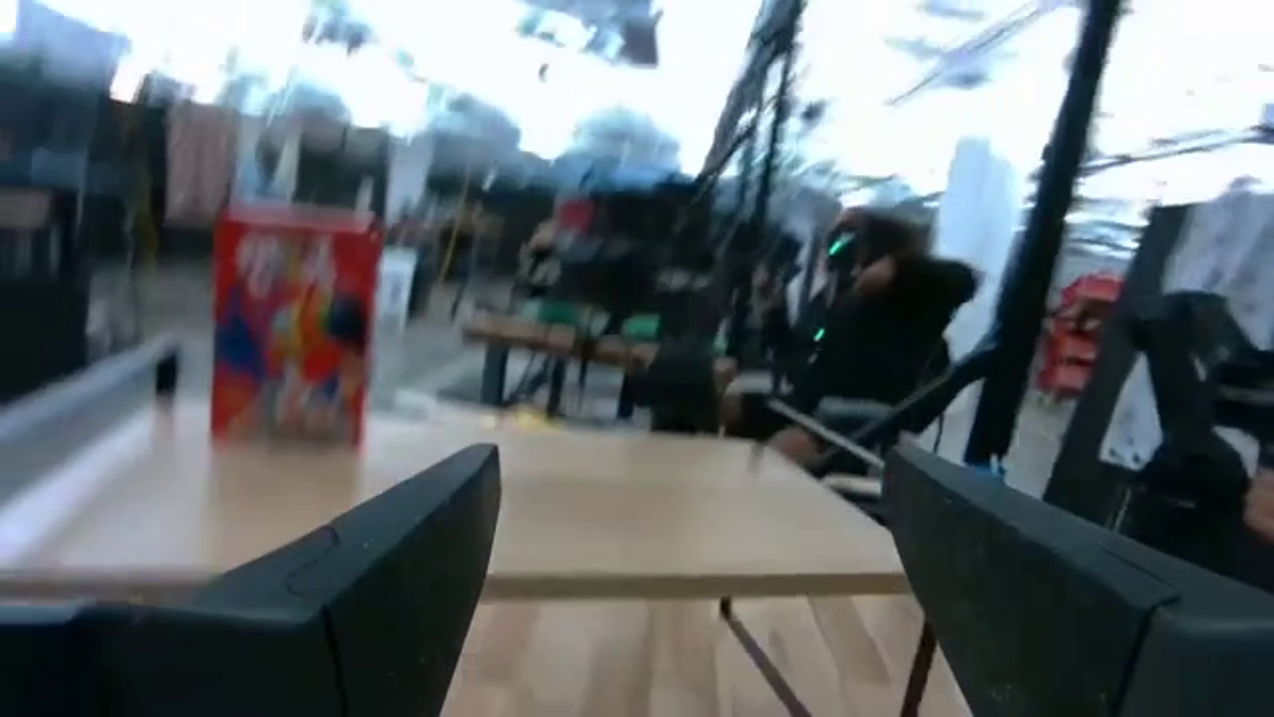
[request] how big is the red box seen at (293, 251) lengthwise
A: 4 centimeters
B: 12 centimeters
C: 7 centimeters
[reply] B
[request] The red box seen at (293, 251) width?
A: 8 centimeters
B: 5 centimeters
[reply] A
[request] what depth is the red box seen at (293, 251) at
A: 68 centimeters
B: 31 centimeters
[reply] B
